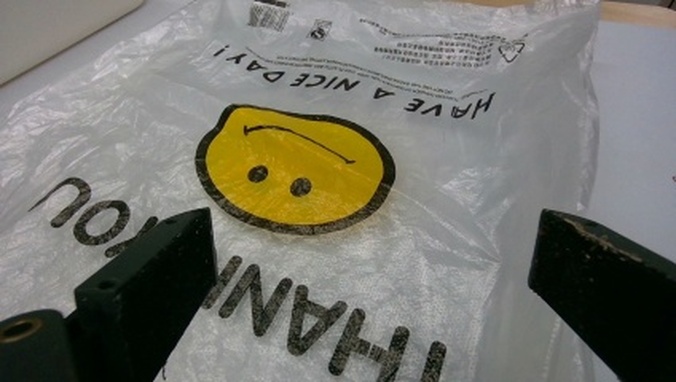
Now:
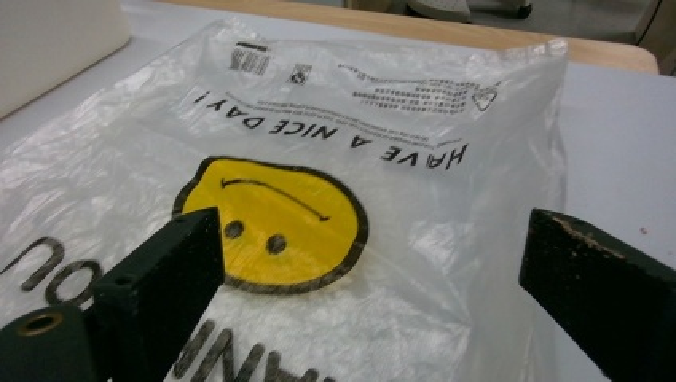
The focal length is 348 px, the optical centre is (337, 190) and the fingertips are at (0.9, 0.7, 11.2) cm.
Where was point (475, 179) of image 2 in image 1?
[504, 124]
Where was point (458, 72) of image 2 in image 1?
[483, 26]
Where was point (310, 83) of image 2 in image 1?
[330, 38]
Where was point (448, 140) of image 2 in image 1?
[474, 91]
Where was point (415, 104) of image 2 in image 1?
[438, 58]
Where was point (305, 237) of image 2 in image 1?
[330, 180]
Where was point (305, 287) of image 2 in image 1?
[331, 226]
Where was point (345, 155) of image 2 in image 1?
[368, 105]
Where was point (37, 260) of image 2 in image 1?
[64, 199]
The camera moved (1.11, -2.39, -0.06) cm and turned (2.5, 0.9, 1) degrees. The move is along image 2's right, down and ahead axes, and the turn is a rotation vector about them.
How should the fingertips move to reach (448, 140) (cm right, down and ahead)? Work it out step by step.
In image 1: (474, 91)
Lens distortion: small
With the camera's turn undone = (474, 91) rotated by (-2.5, -0.9, -1) degrees = (465, 105)
Parallax in y = 105 - 140 = -35 px
Pixels from centre = 105 - 190 = -85 px
Depth = (focal length * move down - pixels from centre * move ahead) / parallax = (348 * (-2.39) - (-85) * (-0.06)) / (-35) = (-831.72 - 5.1) / (-35) = -836.82 / (-35) = 23.9 cm
Right of the camera = (x - centre x) * depth / focal length = (448 - 337) * 23.9 / 348 = 7.6 cm
Down from the camera = (y - centre y) * depth / focal length = (140 - 190) * 23.9 / 348 = -3.4 cm
From the fingertips = (right, down, depth) - fingertips = (7.6, -3.4, 23.9) - (0.9, 0.7, 11.2) = (6.7, -4.1, 12.7) cm
Would the fingertips close on that exact spot? no
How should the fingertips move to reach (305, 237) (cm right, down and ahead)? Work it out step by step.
In image 1: (330, 180)
Lens distortion: small
With the camera's turn undone = (330, 180) rotated by (-2.5, -0.9, -1) degrees = (324, 195)
Parallax in y = 195 - 237 = -42 px
Pixels from centre = 195 - 190 = 5 px
Depth = (focal length * move down - pixels from centre * move ahead) / parallax = (348 * (-2.39) - 5 * (-0.06)) / (-42) = (-831.72 - (-0.3)) / (-42) = -831.42 / (-42) = 19.8 cm
Right of the camera = (x - centre x) * depth / focal length = (305 - 337) * 19.8 / 348 = -1.8 cm
Down from the camera = (y - centre y) * depth / focal length = (237 - 190) * 19.8 / 348 = 2.7 cm
From the fingertips = (right, down, depth) - fingertips = (-1.8, 2.7, 19.8) - (0.9, 0.7, 11.2) = (-2.7, 2.0, 8.6) cm
Would the fingertips close on that exact spot? no
